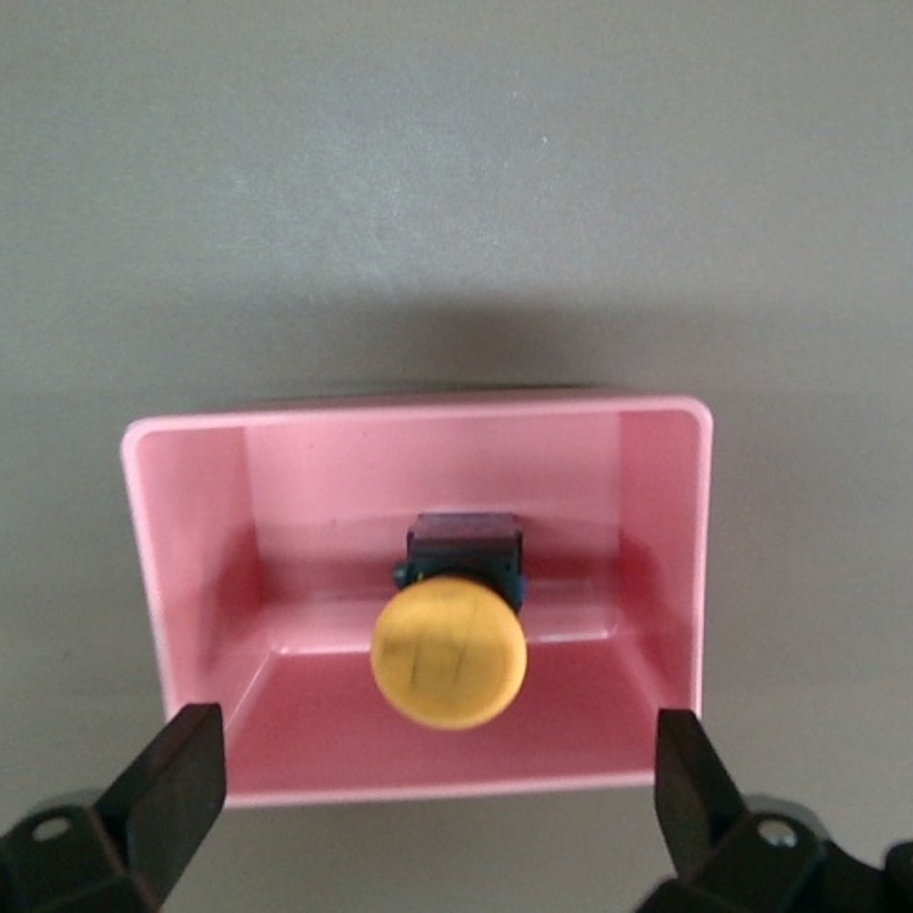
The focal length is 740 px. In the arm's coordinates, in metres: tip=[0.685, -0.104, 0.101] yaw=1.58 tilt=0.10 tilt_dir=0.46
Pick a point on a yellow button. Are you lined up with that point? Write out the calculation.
Yellow button: pixel (446, 636)
Going straight down, the gripper lands at: (447, 685)
Error right in the picture ≈ -0.001 m
Error up in the picture ≈ 0.012 m
Picture right, in the arm's axes = (cos(yaw), sin(yaw)) = (cos(1.58), sin(1.58)) = (-0.009, 1.000)
Picture up, in the arm's axes = (-sin(yaw), cos(yaw)) = (-1.000, -0.009)
Move = error right · picture right + error up · picture up = -0.001 · (-0.009, 1.000) + 0.012 · (-1.000, -0.009) = (-0.012, -0.001) m
Goal = tip + move = (0.685, -0.104) + (-0.012, -0.001) = (0.673, -0.105) m
Length of the move = √((-0.012)² + (-0.001)²) = 0.012 m
Lined up (within 0.02 m)? 0.012 < 0.02, so yes
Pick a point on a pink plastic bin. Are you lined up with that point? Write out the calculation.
Pink plastic bin: pixel (272, 514)
Going straight down, the gripper lands at: (447, 685)
Error right in the picture ≈ -0.061 m
Error up in the picture ≈ 0.023 m
Picture right, in the arm's axes = (cos(yaw), sin(yaw)) = (cos(1.58), sin(1.58)) = (-0.009, 1.000)
Picture up, in the arm's axes = (-sin(yaw), cos(yaw)) = (-1.000, -0.009)
Move = error right · picture right + error up · picture up = -0.061 · (-0.009, 1.000) + 0.023 · (-1.000, -0.009) = (-0.022, -0.061) m
Goal = tip + move = (0.685, -0.104) + (-0.022, -0.061) = (0.663, -0.165) m
Length of the move = √((-0.022)² + (-0.061)²) = 0.065 m
Lined up (within 0.02 m)? 0.065 ≥ 0.02, so no
